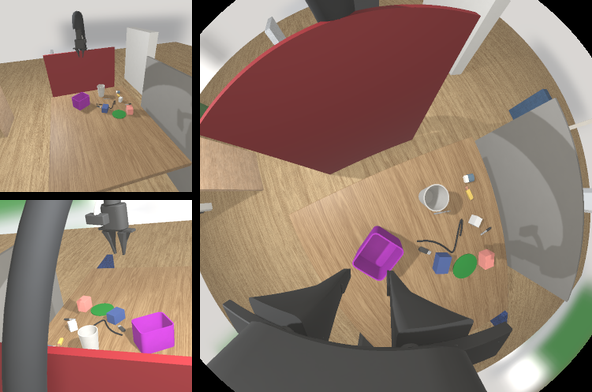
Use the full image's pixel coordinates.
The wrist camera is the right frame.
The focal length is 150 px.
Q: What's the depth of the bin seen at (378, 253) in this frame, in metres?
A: About 0.466 metres.
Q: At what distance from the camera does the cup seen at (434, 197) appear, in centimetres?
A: About 45.8 centimetres.
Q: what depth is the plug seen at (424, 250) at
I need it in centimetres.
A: About 47.2 centimetres.
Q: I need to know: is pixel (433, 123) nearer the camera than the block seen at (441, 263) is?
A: Nope.
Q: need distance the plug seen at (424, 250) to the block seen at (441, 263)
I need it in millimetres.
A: About 71 millimetres.
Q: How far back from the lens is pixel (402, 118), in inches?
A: About 28.0 inches.
